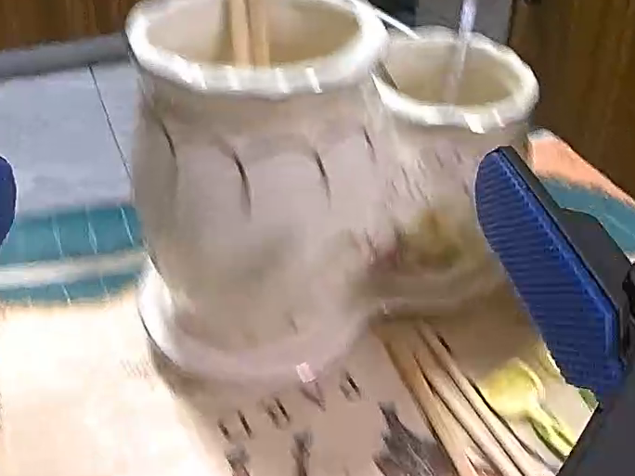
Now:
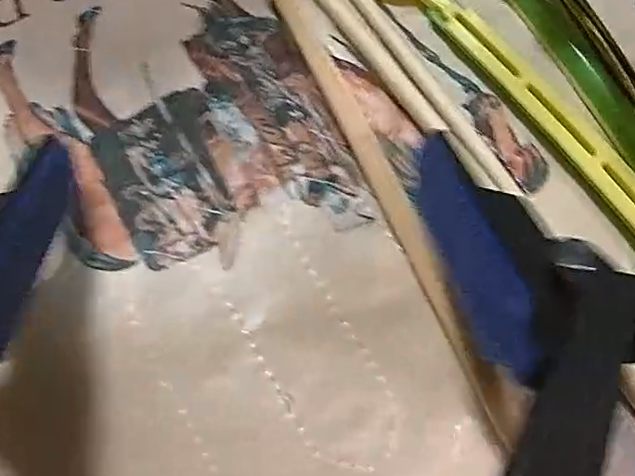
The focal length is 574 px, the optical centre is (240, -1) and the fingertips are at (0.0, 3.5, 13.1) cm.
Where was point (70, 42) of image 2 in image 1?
[291, 455]
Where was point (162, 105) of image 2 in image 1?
out of view
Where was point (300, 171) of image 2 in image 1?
out of view
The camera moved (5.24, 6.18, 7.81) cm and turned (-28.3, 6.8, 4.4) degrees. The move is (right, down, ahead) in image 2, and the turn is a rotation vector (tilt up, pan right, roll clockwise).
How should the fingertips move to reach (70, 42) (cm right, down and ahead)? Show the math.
Match in image 1: (291, 455)
Lens distortion: too large to triangulate
Depth ~ 15.3 cm
Right of the camera ~ -4.7 cm
Down from the camera ~ 1.2 cm
From the fingertips = (right, down, depth) - fingertips = (-4.7, 1.2, 15.3) - (0.0, 3.5, 13.1) = (-4.7, -2.3, 2.2) cm
Between the fingers? no
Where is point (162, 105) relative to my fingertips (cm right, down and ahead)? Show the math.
Match in image 1: out of view, so can't triangulate
Depth ~ 13.9 cm
Right of the camera = (x - centre x) * depth / focal length = (162 - 240) * 13.9 / 574 = -1.9 cm
Down from the camera = (y - centre y) * depth / focal length = (105 - (-1)) * 13.9 / 574 = 2.6 cm
From the fingertips = (right, down, depth) - fingertips = (-1.9, 2.6, 13.9) - (0.0, 3.5, 13.1) = (-1.9, -0.9, 0.8) cm
Between the fingers? maybe
